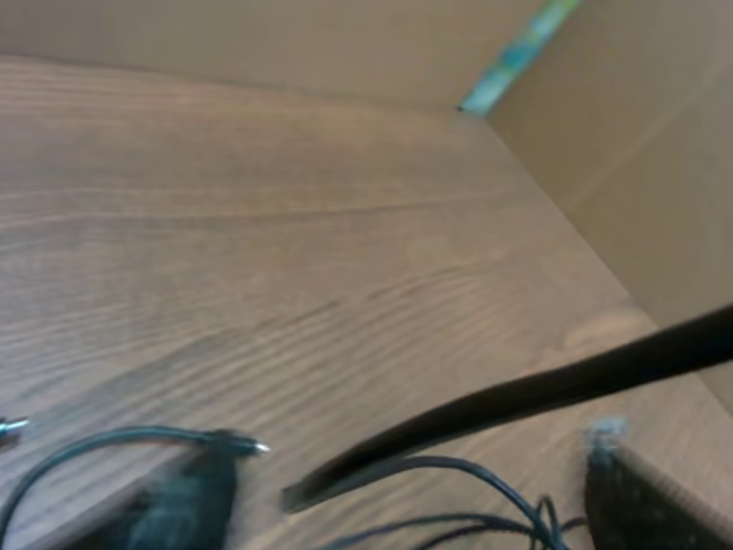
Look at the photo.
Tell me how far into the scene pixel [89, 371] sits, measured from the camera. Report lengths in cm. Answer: 29.7
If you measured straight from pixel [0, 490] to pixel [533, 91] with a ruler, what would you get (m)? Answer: 0.788
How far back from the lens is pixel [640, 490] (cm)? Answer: 7.1
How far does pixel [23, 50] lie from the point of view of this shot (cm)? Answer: 41.2
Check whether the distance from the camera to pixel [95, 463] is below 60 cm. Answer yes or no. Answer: Yes.
